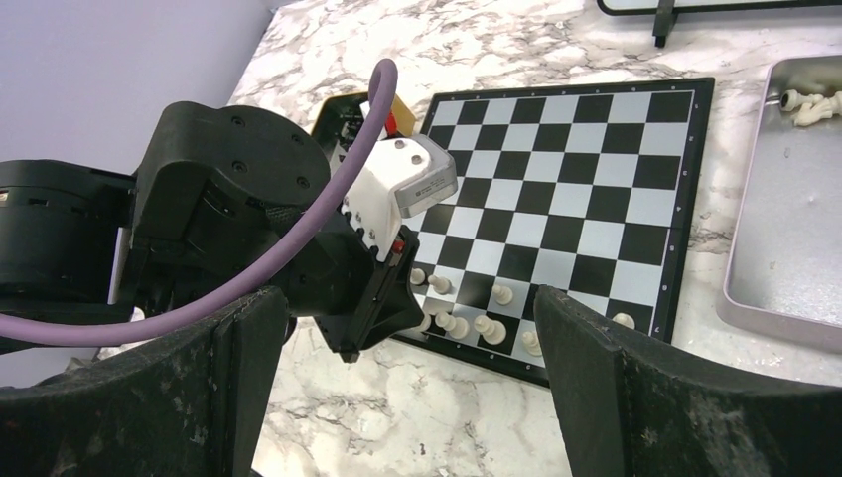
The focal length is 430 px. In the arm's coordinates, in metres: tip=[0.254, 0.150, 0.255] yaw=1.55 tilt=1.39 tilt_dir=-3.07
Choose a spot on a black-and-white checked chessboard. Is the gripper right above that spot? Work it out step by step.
Black-and-white checked chessboard: pixel (565, 216)
Going straight down, the gripper lands at: (559, 395)
Offset right in the picture ≈ 0.031 m
Offset up in the picture ≈ 0.143 m
Picture right, in the arm's axes = (cos(yaw), sin(yaw)) = (cos(1.55), sin(1.55)) = (0.021, 1.000)
Picture up, in the arm's axes = (-sin(yaw), cos(yaw)) = (-1.000, 0.021)
Move = offset right × picture right + offset up × picture up = 0.031 × (0.021, 1.000) + 0.143 × (-1.000, 0.021) = (-0.142, 0.034) m
Target = tip + move = (0.254, 0.150) + (-0.142, 0.034) = (0.112, 0.184) m
Distance to move = √((-0.142)² + 0.034²) = 0.146 m
Lined up (within 0.02 m)? 0.146 ≥ 0.02, so no
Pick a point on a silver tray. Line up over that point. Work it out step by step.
Silver tray: pixel (781, 290)
Going straight down, the gripper lands at: (559, 395)
Offset right in the picture ≈ 0.161 m
Offset up in the picture ≈ 0.055 m
Picture right, in the arm's axes = (cos(yaw), sin(yaw)) = (cos(1.55), sin(1.55)) = (0.021, 1.000)
Picture up, in the arm's axes = (-sin(yaw), cos(yaw)) = (-1.000, 0.021)
Move = offset right × picture right + offset up × picture up = 0.161 × (0.021, 1.000) + 0.055 × (-1.000, 0.021) = (-0.052, 0.162) m
Target = tip + move = (0.254, 0.150) + (-0.052, 0.162) = (0.202, 0.312) m
Distance to move = √((-0.052)² + 0.162²) = 0.170 m
Already lined up (within 0.02 m)? 0.170 ≥ 0.02, so no
